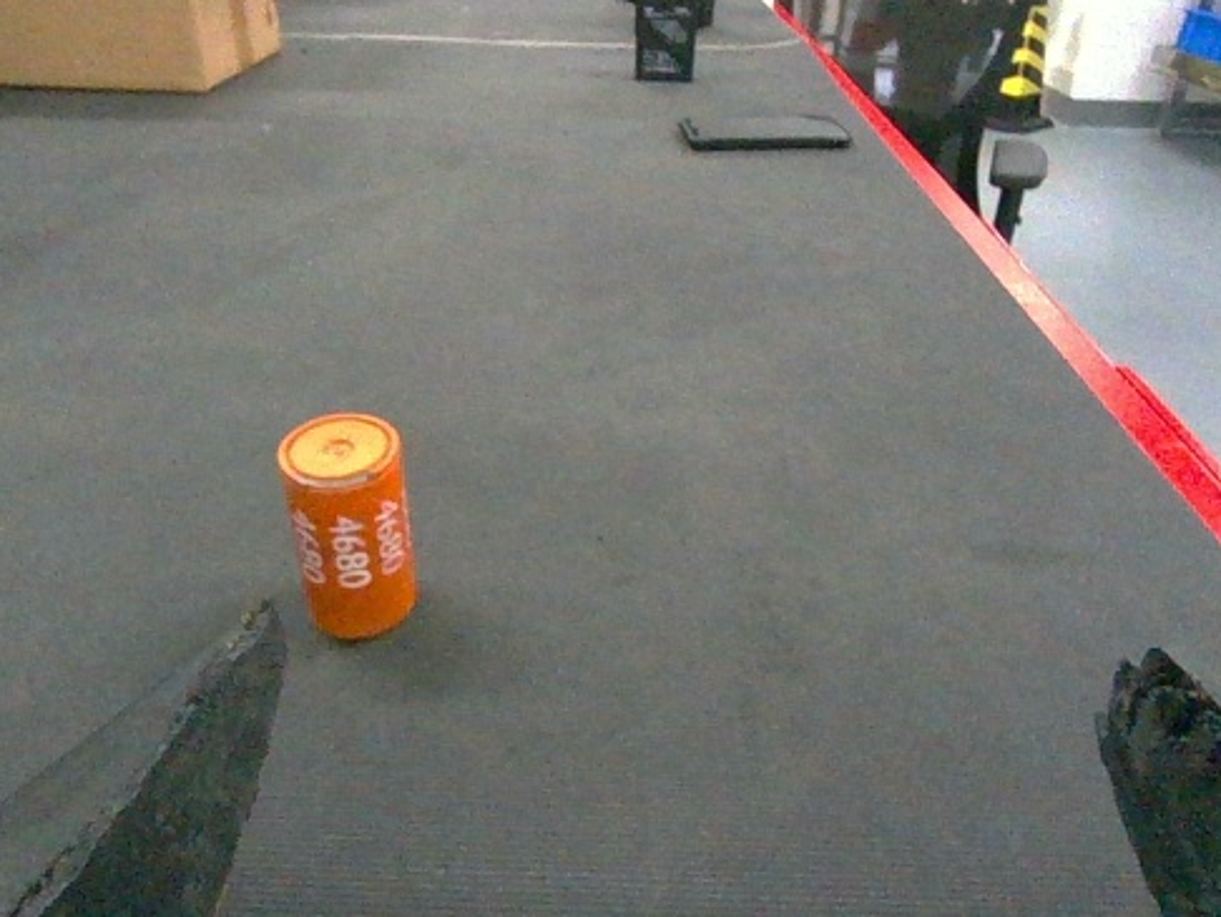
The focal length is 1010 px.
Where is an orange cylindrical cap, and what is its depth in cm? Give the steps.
Pixel: (337, 461)
Endpoints: (336, 416), (360, 636)
Size in the image = √((360 − 336)² + (636 − 416)²) = 221 px
Actual size ≈ 8.8 cm
Distance from the camera = focal length × actual size / size in the image = 1010 × 8.8 / 221 = 40.2 cm
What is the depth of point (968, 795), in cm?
35.0
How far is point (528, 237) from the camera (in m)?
0.80
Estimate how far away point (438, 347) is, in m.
0.63
